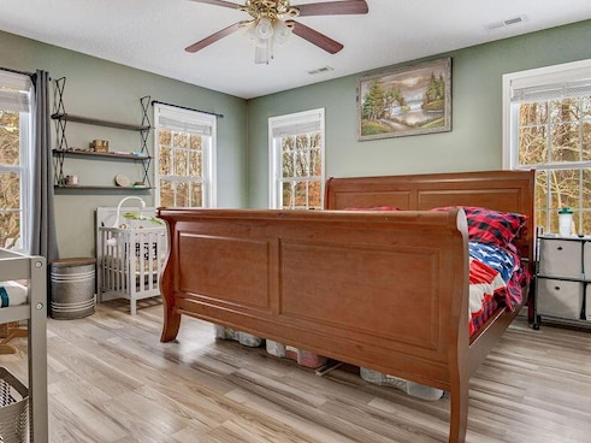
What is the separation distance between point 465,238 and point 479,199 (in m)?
2.38

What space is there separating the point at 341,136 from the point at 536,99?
2.10 meters

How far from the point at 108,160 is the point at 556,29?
4.67 metres

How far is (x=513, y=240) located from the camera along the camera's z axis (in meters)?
3.57

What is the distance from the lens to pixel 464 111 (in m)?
4.19

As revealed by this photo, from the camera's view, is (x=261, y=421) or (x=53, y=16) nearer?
(x=261, y=421)

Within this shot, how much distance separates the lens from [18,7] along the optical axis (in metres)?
3.09

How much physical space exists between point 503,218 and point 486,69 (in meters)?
1.66

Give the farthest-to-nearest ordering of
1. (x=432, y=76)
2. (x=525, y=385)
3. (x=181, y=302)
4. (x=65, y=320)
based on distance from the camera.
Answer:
(x=432, y=76) → (x=65, y=320) → (x=181, y=302) → (x=525, y=385)

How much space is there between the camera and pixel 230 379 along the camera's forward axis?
7.92 feet

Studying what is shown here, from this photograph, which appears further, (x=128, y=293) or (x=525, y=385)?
(x=128, y=293)

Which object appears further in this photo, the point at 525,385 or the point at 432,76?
the point at 432,76

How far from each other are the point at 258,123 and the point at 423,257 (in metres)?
4.60

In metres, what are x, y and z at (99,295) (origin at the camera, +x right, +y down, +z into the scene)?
(-2.14, 0.80, 4.27)

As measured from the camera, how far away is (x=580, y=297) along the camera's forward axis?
3356 mm

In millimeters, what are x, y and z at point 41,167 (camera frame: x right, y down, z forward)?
(-2429, -513, 3675)

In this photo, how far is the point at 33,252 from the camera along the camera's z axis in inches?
143

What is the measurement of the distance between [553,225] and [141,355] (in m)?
3.81

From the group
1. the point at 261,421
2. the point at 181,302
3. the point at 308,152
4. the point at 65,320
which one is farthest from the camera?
the point at 308,152

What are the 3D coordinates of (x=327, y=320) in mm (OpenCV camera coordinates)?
(174, 539, 2198)

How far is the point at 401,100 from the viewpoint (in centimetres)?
454

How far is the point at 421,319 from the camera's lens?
186 cm

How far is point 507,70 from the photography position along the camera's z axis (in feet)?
12.9
